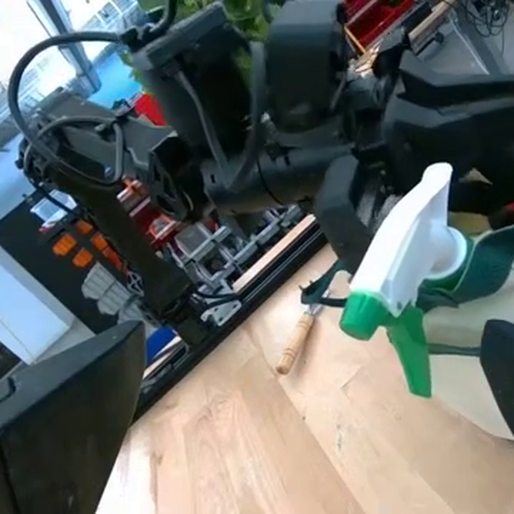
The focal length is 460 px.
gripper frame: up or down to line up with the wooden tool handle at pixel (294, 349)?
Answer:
down
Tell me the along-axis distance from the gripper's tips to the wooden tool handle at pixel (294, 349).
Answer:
14.9 inches
